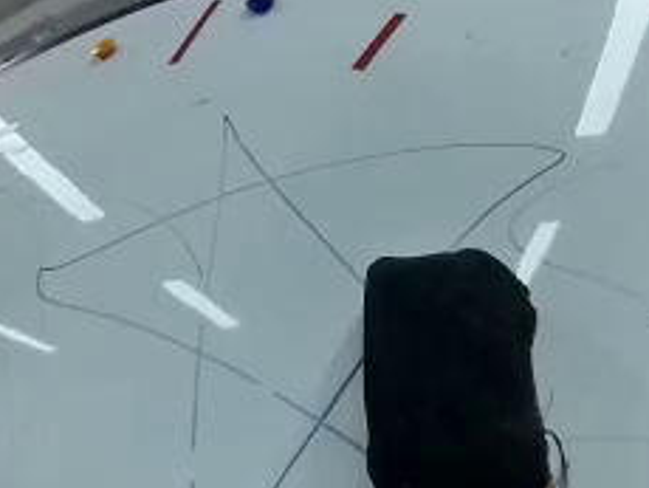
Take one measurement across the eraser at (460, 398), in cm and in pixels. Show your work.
True size ≈ 6.7 cm
Edges: (368, 417), (534, 384)
Size in the image = √((534 − 368)² + (417 − 384)²) = 169 px
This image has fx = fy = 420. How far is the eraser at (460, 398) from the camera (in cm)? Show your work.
Depth = focal length × true size / size in the image = 420 × 6.7 / 169 = 16.7 cm
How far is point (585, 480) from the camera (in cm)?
18.1
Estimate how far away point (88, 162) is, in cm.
30.5
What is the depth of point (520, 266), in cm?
22.5
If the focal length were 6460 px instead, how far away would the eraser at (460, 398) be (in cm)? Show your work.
Depth = focal length × true size / size in the image = 6460 × 6.7 / 169 = 256.1 cm
